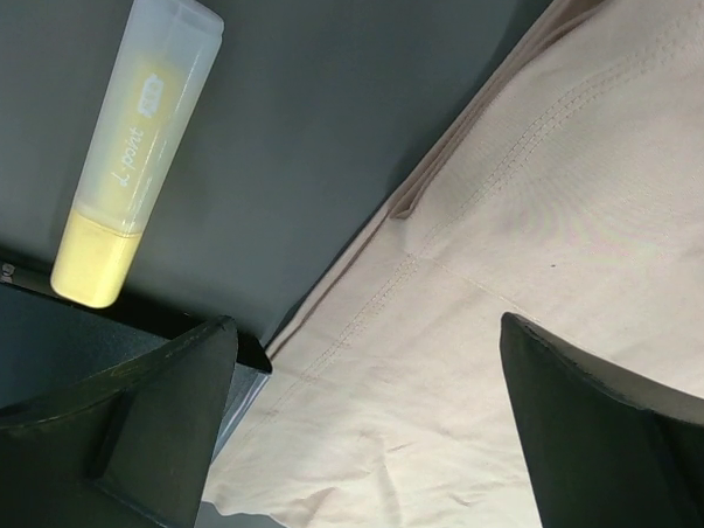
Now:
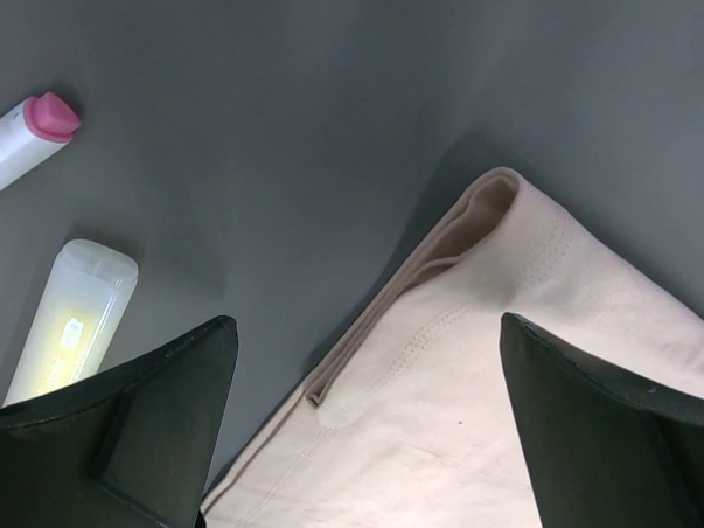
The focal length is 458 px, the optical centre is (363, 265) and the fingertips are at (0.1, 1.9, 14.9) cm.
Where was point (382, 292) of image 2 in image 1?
[494, 76]
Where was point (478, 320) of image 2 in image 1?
[604, 113]
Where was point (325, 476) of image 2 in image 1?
[398, 324]
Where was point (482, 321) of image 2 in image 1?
[610, 115]
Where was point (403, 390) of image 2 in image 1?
[497, 214]
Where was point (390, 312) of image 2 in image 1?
[500, 98]
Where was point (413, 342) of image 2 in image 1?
[522, 143]
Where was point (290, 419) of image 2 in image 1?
[370, 247]
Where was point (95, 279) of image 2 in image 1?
[179, 23]
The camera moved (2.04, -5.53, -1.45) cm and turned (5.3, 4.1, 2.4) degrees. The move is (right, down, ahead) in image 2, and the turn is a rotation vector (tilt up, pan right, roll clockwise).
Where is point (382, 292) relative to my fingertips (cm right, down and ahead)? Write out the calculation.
Same point in image 1: (494, 76)
Lens distortion: small
Corrected for the turn = (494, 76) rotated by (-5.3, -4.1, -2.4) degrees = (449, 122)
Shift in y = 122 − 292 = -170 px
Pixels from centre = 122 − 265 = -143 px
Depth = (focal length × move down − pixels from centre × move ahead) ÷ shift = (458 × (-5.53) − (-143) × (-1.45)) ÷ (-170) = (-2532.74 − 207.35) ÷ (-170) = -2740.09 ÷ (-170) = 16.1 cm
Right of the camera = (x − centre x) × depth ÷ focal length = (382 − 363) × 16.1 ÷ 458 = 0.7 cm
Down from the camera = (y − centre y) × depth ÷ focal length = (292 − 265) × 16.1 ÷ 458 = 0.9 cm
From the fingertips = (right, down, depth) − fingertips = (0.7, 0.9, 16.1) − (0.1, 1.9, 14.9) = (0.6, -1.0, 1.2) cm
Between the fingers? no
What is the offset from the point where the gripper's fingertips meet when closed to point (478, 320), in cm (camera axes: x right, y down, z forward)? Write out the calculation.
Same point in image 1: (604, 113)
Lens distortion: small
Corrected for the turn = (604, 113) rotated by (-5.3, -4.1, -2.4) degrees = (553, 154)
Shift in y = 154 − 320 = -166 px
Pixels from centre = 154 − 265 = -111 px
Depth = (focal length × move down − pixels from centre × move ahead) ÷ shift = (458 × (-5.53) − (-111) × (-1.45)) ÷ (-166) = (-2532.74 − 160.95) ÷ (-166) = -2693.69 ÷ (-166) = 16.2 cm
Right of the camera = (x − centre x) × depth ÷ focal length = (478 − 363) × 16.2 ÷ 458 = 4.1 cm
Down from the camera = (y − centre y) × depth ÷ focal length = (320 − 265) × 16.2 ÷ 458 = 1.9 cm
From the fingertips = (right, down, depth) − fingertips = (4.1, 1.9, 16.2) − (0.1, 1.9, 14.9) = (4.0, 0.0, 1.3) cm
Between the fingers? maybe
